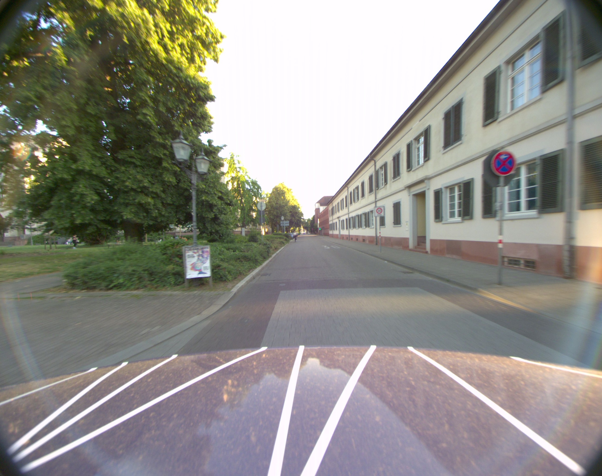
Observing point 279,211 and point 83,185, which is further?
point 279,211

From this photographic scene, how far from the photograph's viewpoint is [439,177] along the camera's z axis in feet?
33.9

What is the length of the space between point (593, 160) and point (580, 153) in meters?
0.34

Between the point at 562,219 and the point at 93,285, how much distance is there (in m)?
12.6

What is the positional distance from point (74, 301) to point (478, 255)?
13.0m

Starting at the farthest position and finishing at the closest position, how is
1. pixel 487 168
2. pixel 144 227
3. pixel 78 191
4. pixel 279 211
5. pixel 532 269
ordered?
pixel 279 211 → pixel 144 227 → pixel 78 191 → pixel 532 269 → pixel 487 168

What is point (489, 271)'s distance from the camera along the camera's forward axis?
283 inches

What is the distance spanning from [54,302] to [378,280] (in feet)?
30.2

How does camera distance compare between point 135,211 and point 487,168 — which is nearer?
point 487,168

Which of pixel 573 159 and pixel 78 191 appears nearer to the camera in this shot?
pixel 573 159

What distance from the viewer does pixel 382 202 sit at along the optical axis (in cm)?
1776

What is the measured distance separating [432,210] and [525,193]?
4.48 metres

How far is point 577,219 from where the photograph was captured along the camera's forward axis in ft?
16.9

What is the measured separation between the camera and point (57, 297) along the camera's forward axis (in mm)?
5870

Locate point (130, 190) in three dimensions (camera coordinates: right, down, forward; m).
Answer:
(-8.51, -2.47, 10.47)

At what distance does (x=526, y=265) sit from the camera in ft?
21.6

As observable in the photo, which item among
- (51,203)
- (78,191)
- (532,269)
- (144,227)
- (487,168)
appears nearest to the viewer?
(487,168)

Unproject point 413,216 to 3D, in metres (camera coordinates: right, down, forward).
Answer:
(6.85, -1.44, 13.06)

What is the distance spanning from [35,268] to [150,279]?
805 centimetres

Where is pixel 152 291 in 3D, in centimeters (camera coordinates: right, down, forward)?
(-421, 144, 595)

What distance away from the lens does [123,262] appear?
21.2ft

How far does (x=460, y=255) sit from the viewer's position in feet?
29.9

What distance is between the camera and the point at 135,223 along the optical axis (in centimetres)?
1048
